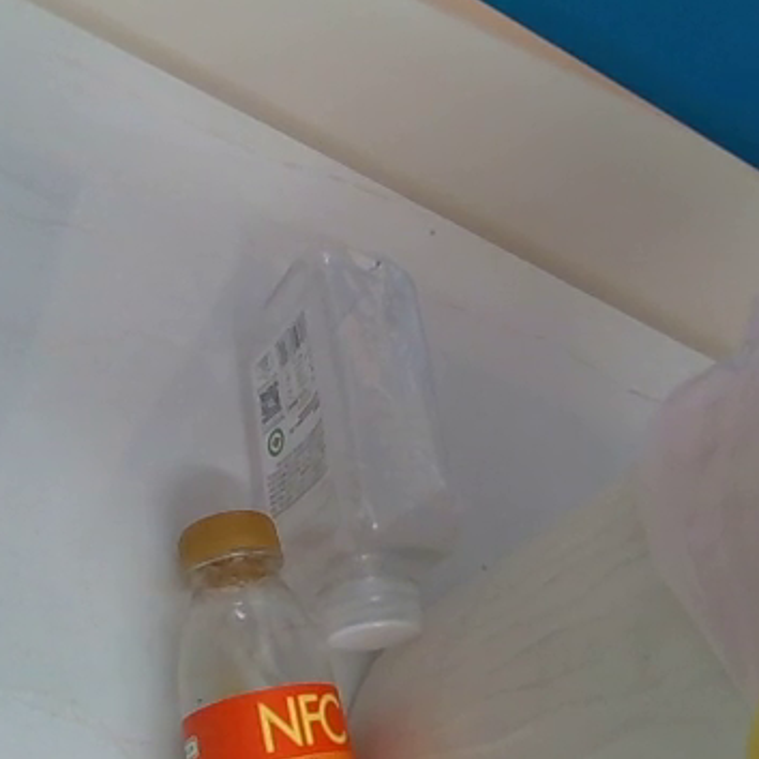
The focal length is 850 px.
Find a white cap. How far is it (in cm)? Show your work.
Location: (371, 609)
Edges: (324, 624), (419, 598)
Size in pixels = √((419 − 324)² + (624 − 598)²) = 98 px
Real size ≈ 3.9 cm
Depth = focal length × real size / size in pixels = 850 × 3.9 / 98 = 33.8 cm
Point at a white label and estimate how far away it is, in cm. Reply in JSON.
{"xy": [281, 374], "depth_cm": 37.5}
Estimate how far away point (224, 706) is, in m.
0.29
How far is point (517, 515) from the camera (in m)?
0.45
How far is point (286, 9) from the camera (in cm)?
45.9
